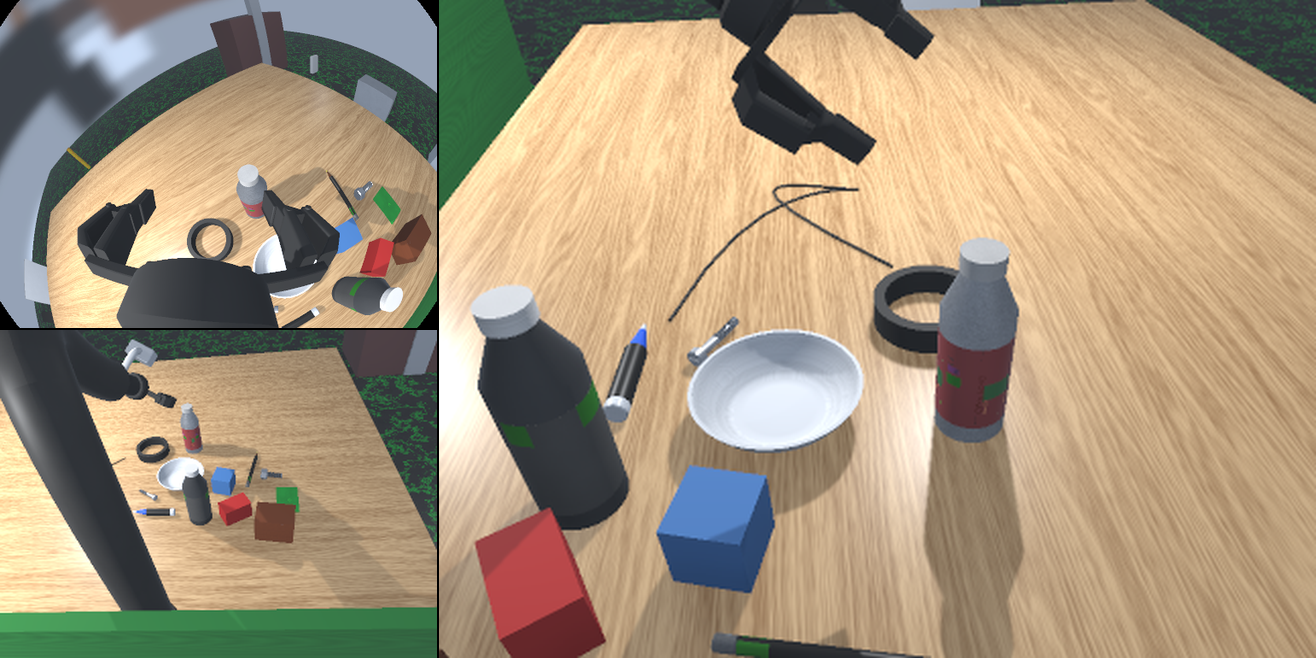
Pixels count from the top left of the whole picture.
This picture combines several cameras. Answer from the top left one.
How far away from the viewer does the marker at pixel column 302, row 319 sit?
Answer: 15.8 centimeters
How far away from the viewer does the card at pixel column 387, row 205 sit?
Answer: 21.5 centimeters
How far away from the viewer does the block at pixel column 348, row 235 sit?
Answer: 19.5 centimeters
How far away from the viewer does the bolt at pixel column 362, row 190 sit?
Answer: 24.4 centimeters
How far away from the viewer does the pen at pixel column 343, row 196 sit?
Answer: 26.9 centimeters
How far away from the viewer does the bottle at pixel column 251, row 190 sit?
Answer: 23.1 centimeters
